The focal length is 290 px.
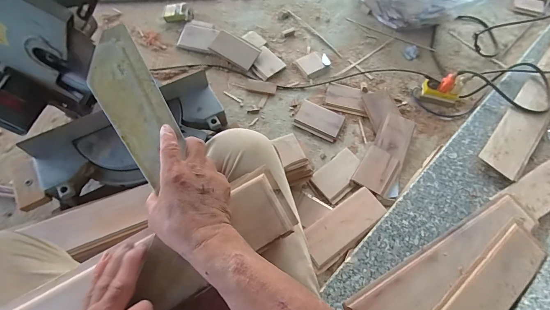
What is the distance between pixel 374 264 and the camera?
59.8cm

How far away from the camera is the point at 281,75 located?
958 millimetres

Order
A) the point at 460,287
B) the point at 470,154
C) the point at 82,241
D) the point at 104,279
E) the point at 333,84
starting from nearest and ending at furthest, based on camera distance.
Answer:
the point at 104,279
the point at 460,287
the point at 82,241
the point at 470,154
the point at 333,84

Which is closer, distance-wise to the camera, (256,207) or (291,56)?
(256,207)

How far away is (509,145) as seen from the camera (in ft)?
2.371

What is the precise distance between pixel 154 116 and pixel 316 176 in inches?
19.80

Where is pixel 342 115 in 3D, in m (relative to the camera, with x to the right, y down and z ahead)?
(0.208, -0.121, 0.898)

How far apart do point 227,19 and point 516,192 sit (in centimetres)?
102.2

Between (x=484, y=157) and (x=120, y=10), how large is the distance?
1.222 m

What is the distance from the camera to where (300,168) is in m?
0.743

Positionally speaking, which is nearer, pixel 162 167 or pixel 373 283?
pixel 162 167

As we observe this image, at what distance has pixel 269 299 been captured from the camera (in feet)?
0.937

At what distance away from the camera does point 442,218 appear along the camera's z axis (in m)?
0.650

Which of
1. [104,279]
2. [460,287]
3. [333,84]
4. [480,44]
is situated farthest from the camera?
[480,44]

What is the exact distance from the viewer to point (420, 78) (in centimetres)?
98.2

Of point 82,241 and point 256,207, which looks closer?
point 256,207

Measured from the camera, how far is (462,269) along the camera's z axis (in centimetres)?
58.2

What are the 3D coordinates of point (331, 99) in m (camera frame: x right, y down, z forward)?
(0.179, -0.174, 0.924)

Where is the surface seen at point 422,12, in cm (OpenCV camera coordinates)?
(52.4, -50.7, 104.0)

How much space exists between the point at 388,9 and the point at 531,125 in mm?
610

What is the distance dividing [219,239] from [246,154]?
137 mm

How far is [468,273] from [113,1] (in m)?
1.330

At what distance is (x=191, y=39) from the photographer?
99.7 centimetres
